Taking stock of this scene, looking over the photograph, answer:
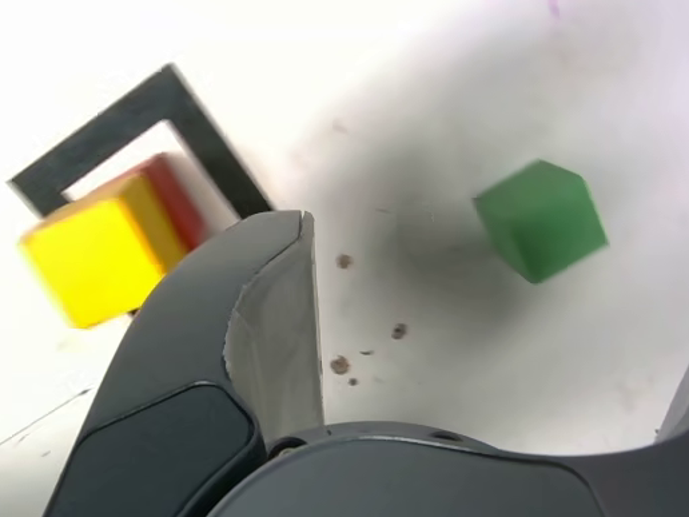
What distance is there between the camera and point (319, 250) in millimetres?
276

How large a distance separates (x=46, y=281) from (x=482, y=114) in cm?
21.0

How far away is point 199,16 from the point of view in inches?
8.91

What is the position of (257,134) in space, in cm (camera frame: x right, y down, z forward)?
(-4.2, -6.0, 24.9)

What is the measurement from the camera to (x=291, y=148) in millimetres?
254

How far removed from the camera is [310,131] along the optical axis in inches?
9.95

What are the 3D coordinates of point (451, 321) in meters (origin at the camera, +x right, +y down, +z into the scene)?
(0.062, 0.036, 0.306)

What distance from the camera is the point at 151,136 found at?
24.1 cm

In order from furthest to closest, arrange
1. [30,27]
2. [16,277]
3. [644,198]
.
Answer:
1. [644,198]
2. [16,277]
3. [30,27]

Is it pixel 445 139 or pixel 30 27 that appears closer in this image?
pixel 30 27

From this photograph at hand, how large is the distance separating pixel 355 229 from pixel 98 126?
0.14m

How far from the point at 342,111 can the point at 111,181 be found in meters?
0.12

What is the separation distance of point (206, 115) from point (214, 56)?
0.03 metres

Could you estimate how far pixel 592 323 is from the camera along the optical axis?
32.2 cm

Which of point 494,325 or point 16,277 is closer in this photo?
point 16,277

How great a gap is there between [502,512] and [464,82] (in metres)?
0.23

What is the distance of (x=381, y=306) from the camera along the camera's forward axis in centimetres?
29.4

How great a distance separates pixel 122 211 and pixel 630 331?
0.30 meters

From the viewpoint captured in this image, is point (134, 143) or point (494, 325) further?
point (494, 325)

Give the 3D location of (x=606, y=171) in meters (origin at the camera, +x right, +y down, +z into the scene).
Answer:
(0.139, -0.046, 0.287)

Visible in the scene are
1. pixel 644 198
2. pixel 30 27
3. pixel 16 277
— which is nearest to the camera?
pixel 30 27

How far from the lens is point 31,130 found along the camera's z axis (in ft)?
0.76

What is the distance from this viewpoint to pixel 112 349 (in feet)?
0.91
